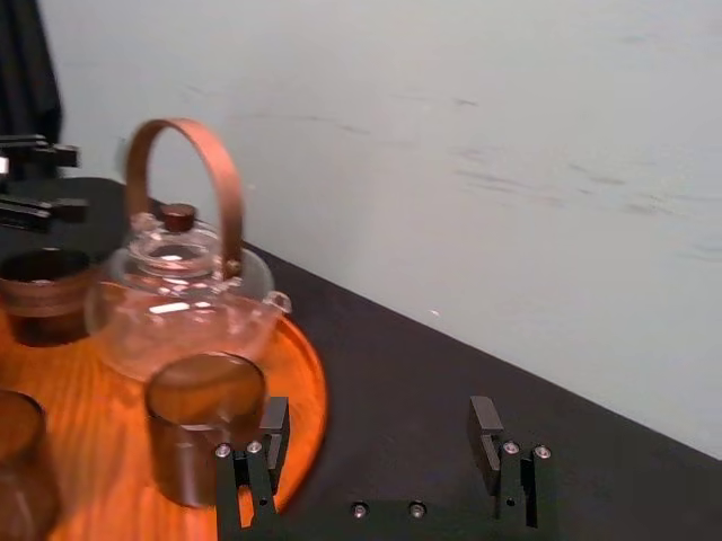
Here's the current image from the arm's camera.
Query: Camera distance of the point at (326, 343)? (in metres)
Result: 0.42 m.
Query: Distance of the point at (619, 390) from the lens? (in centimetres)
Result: 37 cm.
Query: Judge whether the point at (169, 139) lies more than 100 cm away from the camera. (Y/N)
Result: N.
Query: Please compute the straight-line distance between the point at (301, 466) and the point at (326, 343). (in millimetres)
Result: 149 mm.
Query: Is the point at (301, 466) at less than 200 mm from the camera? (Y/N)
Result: N.
